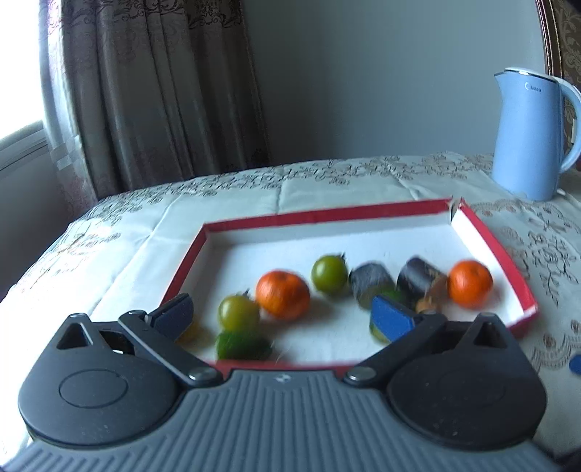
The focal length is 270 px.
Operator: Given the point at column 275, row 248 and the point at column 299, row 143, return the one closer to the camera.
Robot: the point at column 275, row 248
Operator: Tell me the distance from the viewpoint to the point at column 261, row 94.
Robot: 115.9 centimetres
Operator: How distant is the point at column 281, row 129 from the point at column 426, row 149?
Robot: 65.8 centimetres
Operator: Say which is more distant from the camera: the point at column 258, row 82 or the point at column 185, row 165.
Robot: the point at column 258, row 82
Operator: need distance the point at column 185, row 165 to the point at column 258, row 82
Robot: 58.7 centimetres
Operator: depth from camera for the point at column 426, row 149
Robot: 97.6 centimetres
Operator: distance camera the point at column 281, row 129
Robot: 121.4 centimetres
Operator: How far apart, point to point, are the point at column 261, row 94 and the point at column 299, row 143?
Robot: 29.7 centimetres
